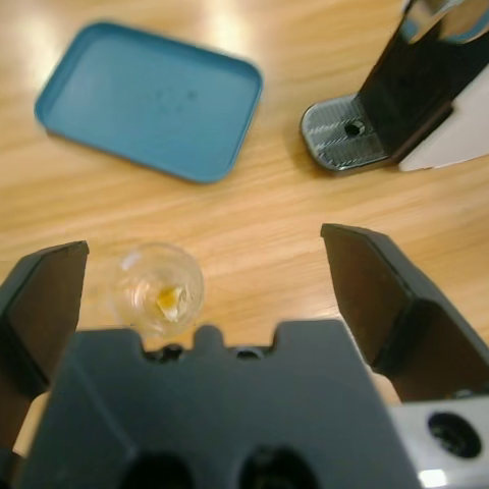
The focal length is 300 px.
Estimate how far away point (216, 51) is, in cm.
36.2
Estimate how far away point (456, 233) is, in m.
0.321
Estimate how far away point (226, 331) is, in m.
0.298
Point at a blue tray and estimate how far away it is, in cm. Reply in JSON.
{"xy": [167, 104], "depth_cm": 35.7}
